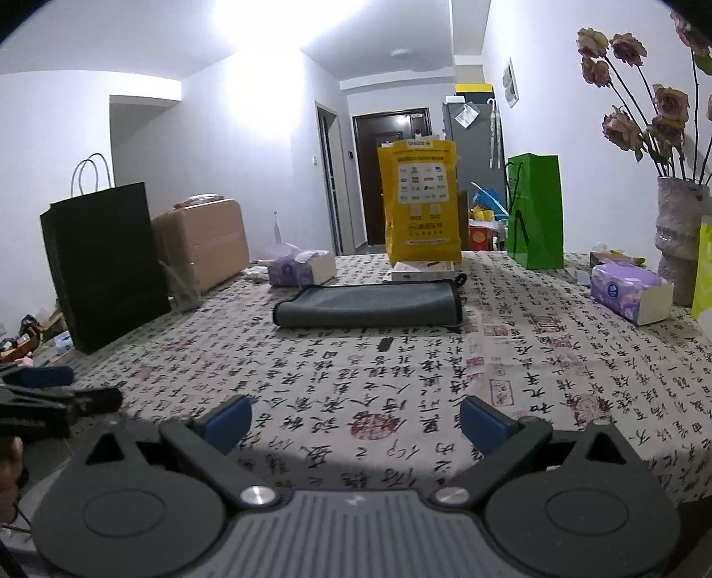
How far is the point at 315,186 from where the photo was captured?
11.122 feet

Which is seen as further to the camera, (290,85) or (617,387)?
(290,85)

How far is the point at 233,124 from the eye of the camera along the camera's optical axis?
9.081 ft

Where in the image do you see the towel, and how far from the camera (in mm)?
(370, 305), 518 mm

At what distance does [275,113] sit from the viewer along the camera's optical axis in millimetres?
2662

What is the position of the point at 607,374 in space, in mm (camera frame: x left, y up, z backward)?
(-280, -60, -290)

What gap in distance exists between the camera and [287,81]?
8.532 feet

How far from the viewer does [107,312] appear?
1.819 ft

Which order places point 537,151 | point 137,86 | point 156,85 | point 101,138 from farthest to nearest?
1. point 156,85
2. point 137,86
3. point 101,138
4. point 537,151

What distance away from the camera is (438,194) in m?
0.704

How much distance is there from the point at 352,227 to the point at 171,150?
2696 mm

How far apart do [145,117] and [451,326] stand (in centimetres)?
438.9

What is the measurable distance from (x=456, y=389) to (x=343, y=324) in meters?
0.223

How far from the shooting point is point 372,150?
14.933ft

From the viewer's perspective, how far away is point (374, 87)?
13.278ft

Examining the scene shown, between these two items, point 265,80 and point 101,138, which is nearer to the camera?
point 101,138

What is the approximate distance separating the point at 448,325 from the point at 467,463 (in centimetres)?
26.0

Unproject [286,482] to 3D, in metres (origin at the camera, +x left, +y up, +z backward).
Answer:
(0.062, -0.142, -0.262)
